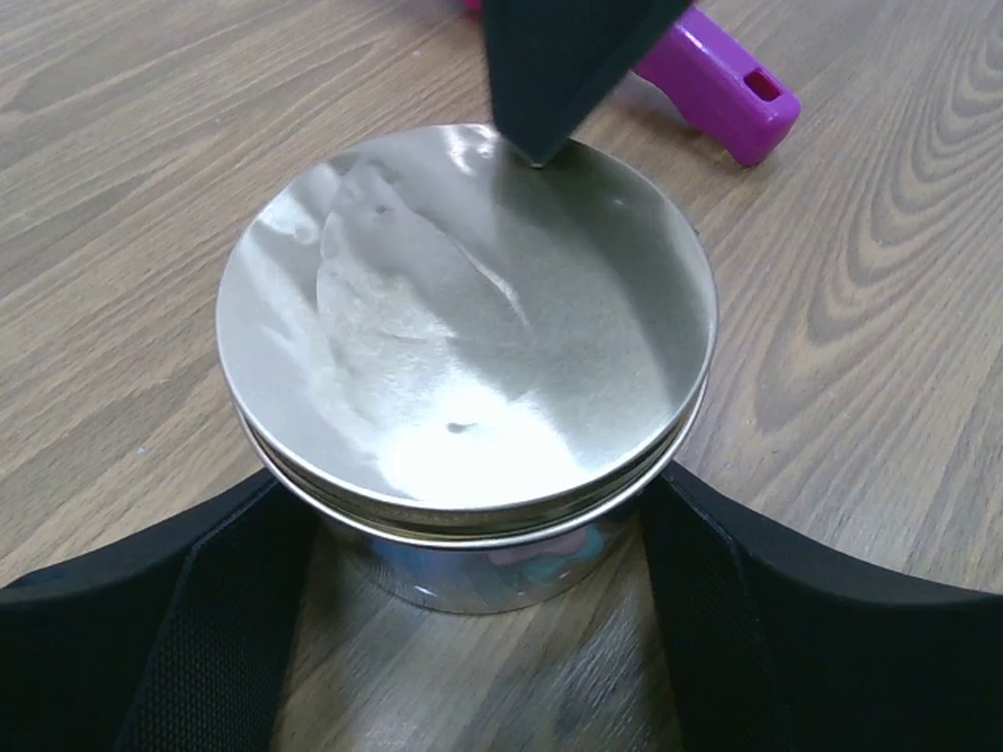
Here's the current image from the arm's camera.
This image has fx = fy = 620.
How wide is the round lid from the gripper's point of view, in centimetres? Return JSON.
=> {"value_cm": 7.8}
